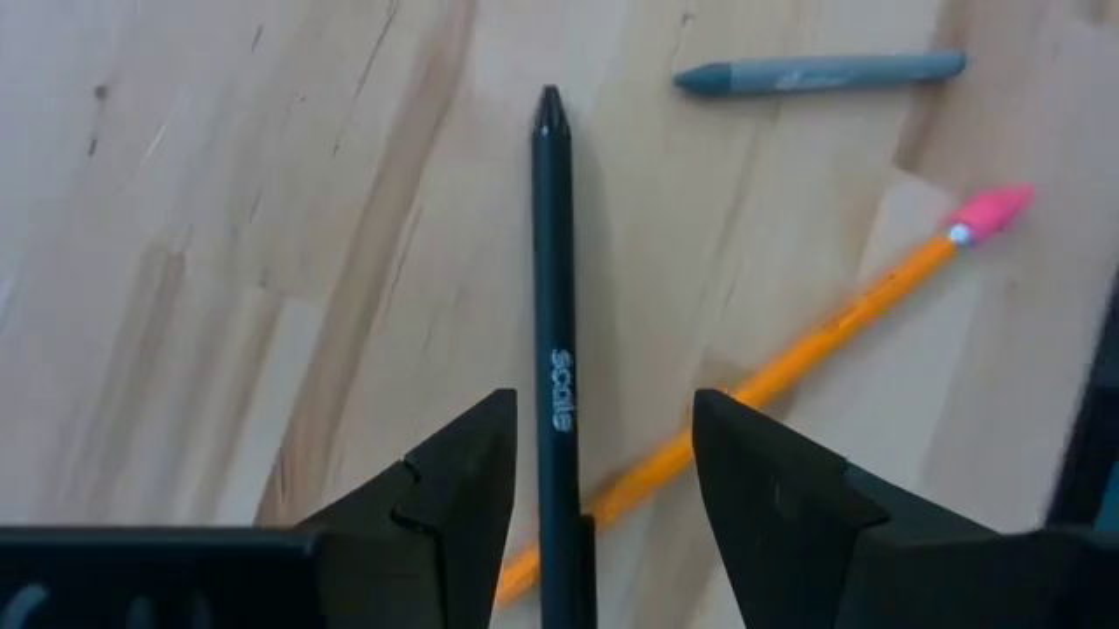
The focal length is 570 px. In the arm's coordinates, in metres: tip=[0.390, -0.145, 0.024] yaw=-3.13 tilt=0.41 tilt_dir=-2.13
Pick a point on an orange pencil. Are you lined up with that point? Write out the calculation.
Orange pencil: at (824, 329)
Where the gripper would land: (578, 397)
Offset right in the picture ≈ 0.072 m
Offset up in the picture ≈ 0.015 m
Picture right, in the arm's axes = (cos(yaw), sin(yaw)) = (cos(-3.13), sin(-3.13)) = (-1.000, -0.012)
Picture up, in the arm's axes = (-sin(yaw), cos(yaw)) = (0.012, -1.000)
Move = offset right × picture right + offset up × picture up = 0.072 × (-1.000, -0.012) + 0.015 × (0.012, -1.000) = (-0.072, -0.016) m
Target = tip + move = (0.390, -0.145) + (-0.072, -0.016) = (0.318, -0.161) m
Distance to move = √((-0.072)² + (-0.016)²) = 0.074 m
Lined up (within 0.02 m)? 0.074 ≥ 0.02, so no
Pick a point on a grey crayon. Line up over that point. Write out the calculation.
Grey crayon: at (819, 74)
Where the gripper would land: (578, 397)
Offset right in the picture ≈ 0.068 m
Offset up in the picture ≈ 0.085 m
Picture right, in the arm's axes = (cos(yaw), sin(yaw)) = (cos(-3.13), sin(-3.13)) = (-1.000, -0.012)
Picture up, in the arm's axes = (-sin(yaw), cos(yaw)) = (0.012, -1.000)
Move = offset right × picture right + offset up × picture up = 0.068 × (-1.000, -0.012) + 0.085 × (0.012, -1.000) = (-0.067, -0.086) m
Target = tip + move = (0.390, -0.145) + (-0.067, -0.086) = (0.323, -0.231) m
Distance to move = √((-0.067)² + (-0.086)²) = 0.109 m
Already lined up (within 0.02 m)? 0.109 ≥ 0.02, so no
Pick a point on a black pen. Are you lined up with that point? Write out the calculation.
Black pen: at (556, 332)
Where the gripper would land: (578, 397)
Offset right in the picture ≈ -0.005 m
Offset up in the picture ≈ 0.016 m
Picture right, in the arm's axes = (cos(yaw), sin(yaw)) = (cos(-3.13), sin(-3.13)) = (-1.000, -0.012)
Picture up, in the arm's axes = (-sin(yaw), cos(yaw)) = (0.012, -1.000)
Move = offset right × picture right + offset up × picture up = -0.005 × (-1.000, -0.012) + 0.016 × (0.012, -1.000) = (0.005, -0.016) m
Target = tip + move = (0.390, -0.145) + (0.005, -0.016) = (0.395, -0.161) m
Distance to move = √(0.005² + (-0.016)²) = 0.017 m
Lined up (within 0.02 m)? 0.017 < 0.02, so yes
